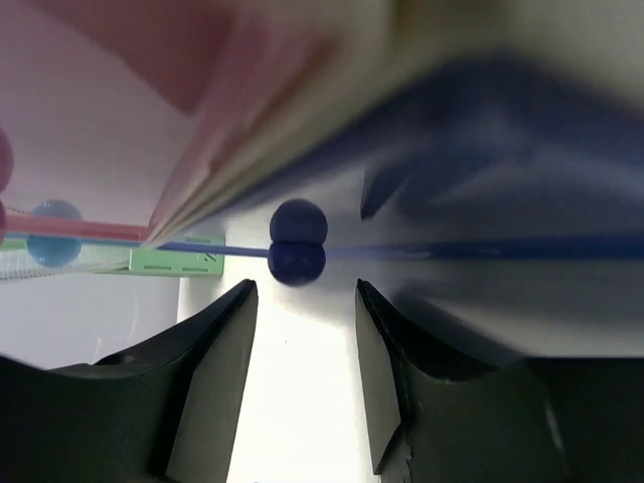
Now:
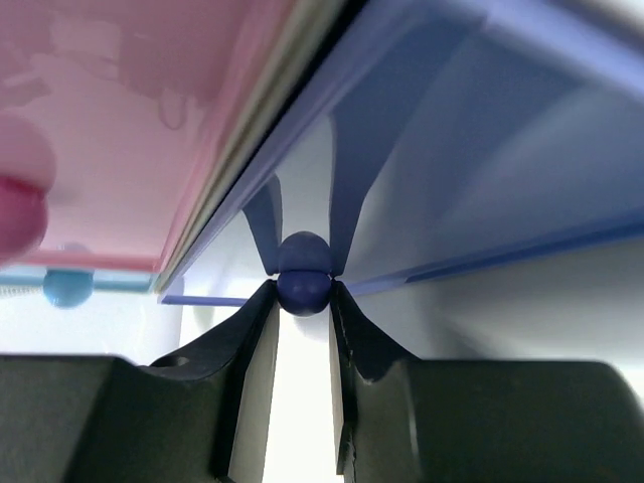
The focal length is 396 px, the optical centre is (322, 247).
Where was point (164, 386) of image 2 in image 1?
on the gripper
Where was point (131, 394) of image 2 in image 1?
on the gripper
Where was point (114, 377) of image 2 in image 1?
on the gripper
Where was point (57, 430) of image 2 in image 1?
on the gripper
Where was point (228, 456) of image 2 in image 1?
on the gripper
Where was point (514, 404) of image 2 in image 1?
on the gripper
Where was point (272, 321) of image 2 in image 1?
on the gripper
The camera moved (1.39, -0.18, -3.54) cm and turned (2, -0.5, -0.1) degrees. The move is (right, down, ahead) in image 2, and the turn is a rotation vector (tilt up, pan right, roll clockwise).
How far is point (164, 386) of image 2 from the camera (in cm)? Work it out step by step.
Match in image 1: it moves with the camera, so can't triangulate
Depth by eye ≈ 3.8 cm
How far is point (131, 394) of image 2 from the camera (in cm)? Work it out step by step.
Match in image 1: it moves with the camera, so can't triangulate
Depth by eye ≈ 3.3 cm
